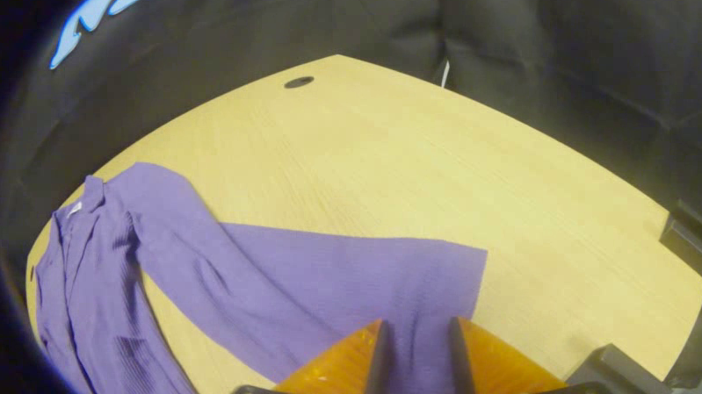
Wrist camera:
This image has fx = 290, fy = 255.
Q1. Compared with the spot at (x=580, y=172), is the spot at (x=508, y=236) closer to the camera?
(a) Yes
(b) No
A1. a

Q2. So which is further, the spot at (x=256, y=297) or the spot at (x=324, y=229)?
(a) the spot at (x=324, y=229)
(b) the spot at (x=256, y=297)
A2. a

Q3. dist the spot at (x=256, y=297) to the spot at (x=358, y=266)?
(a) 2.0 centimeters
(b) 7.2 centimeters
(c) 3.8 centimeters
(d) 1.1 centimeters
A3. b

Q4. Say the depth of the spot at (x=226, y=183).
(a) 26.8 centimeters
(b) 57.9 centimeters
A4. a

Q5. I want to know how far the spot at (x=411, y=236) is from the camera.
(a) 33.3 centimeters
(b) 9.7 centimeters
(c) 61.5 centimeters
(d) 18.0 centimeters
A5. d

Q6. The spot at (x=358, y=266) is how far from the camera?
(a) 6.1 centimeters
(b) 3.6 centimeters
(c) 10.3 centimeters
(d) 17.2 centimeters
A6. d

